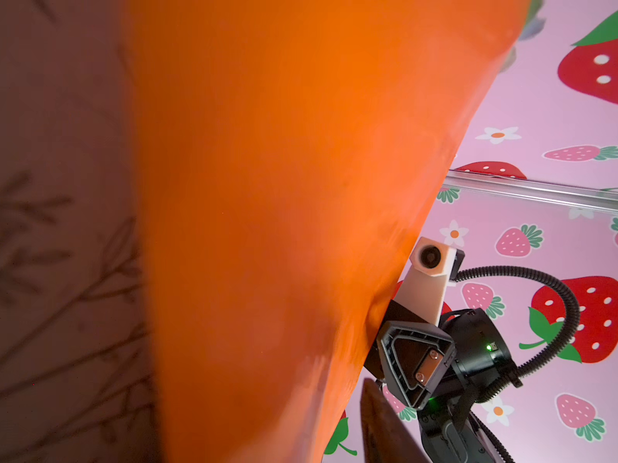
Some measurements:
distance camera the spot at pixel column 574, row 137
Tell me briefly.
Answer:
From the lens, the spot at pixel column 574, row 137 is about 0.404 m away.
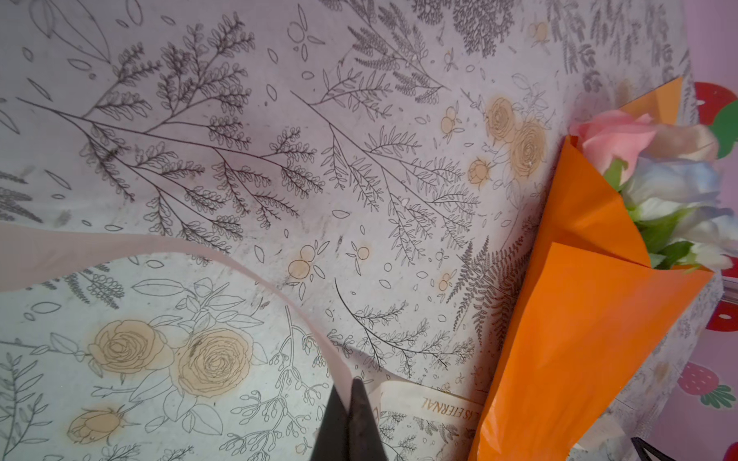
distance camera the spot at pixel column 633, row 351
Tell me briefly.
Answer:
From the lens, the spot at pixel column 633, row 351 is about 0.327 m away.
